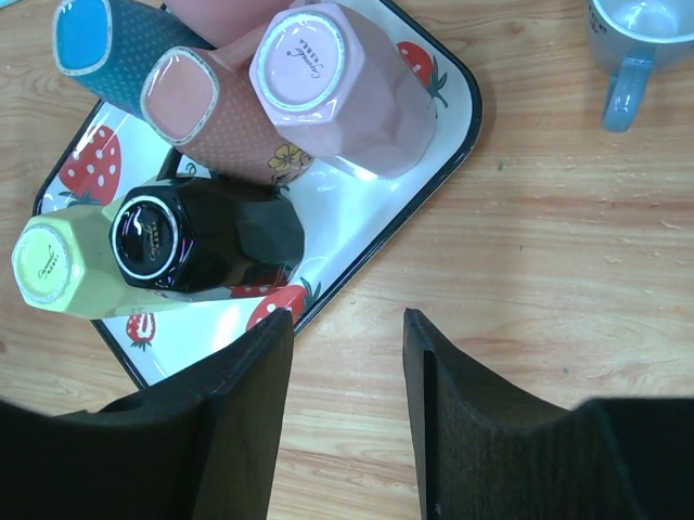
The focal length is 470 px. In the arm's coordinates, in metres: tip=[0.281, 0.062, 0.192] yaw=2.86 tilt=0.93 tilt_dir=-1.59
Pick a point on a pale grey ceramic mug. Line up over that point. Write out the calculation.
Pale grey ceramic mug: pixel (645, 42)
Where the gripper would land: (444, 291)
Error right in the picture ≈ 0.103 m
Error up in the picture ≈ 0.113 m
Picture right, in the arm's axes = (cos(yaw), sin(yaw)) = (cos(2.86), sin(2.86)) = (-0.961, 0.278)
Picture up, in the arm's axes = (-sin(yaw), cos(yaw)) = (-0.278, -0.961)
Move = error right · picture right + error up · picture up = 0.103 · (-0.961, 0.278) + 0.113 · (-0.278, -0.961) = (-0.130, -0.080) m
New position = tip + move = (0.281, 0.062) + (-0.130, -0.080) = (0.151, -0.018) m
Distance to move = √((-0.130)² + (-0.080)²) = 0.153 m
Lined up to begin with (within 0.02 m)? 0.153 ≥ 0.02, so no
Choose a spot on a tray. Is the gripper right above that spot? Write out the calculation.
Tray: pixel (355, 210)
Where the gripper would land: (444, 291)
Error right in the picture ≈ -0.064 m
Error up in the picture ≈ 0.055 m
Picture right, in the arm's axes = (cos(yaw), sin(yaw)) = (cos(2.86), sin(2.86)) = (-0.961, 0.278)
Picture up, in the arm's axes = (-sin(yaw), cos(yaw)) = (-0.278, -0.961)
Move = error right · picture right + error up · picture up = -0.064 · (-0.961, 0.278) + 0.055 · (-0.278, -0.961) = (0.046, -0.071) m
New position = tip + move = (0.281, 0.062) + (0.046, -0.071) = (0.327, -0.009) m
Distance to move = √(0.046² + (-0.071)²) = 0.085 m
Lined up (within 0.02 m)? 0.085 ≥ 0.02, so no
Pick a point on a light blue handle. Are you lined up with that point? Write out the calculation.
Light blue handle: pixel (629, 80)
Where the gripper would land: (444, 291)
Error right in the picture ≈ 0.099 m
Error up in the picture ≈ 0.103 m
Picture right, in the arm's axes = (cos(yaw), sin(yaw)) = (cos(2.86), sin(2.86)) = (-0.961, 0.278)
Picture up, in the arm's axes = (-sin(yaw), cos(yaw)) = (-0.278, -0.961)
Move = error right · picture right + error up · picture up = 0.099 · (-0.961, 0.278) + 0.103 · (-0.278, -0.961) = (-0.124, -0.071) m
New position = tip + move = (0.281, 0.062) + (-0.124, -0.071) = (0.157, -0.009) m
Distance to move = √((-0.124)² + (-0.071)²) = 0.143 m
Lined up (within 0.02 m)? 0.143 ≥ 0.02, so no
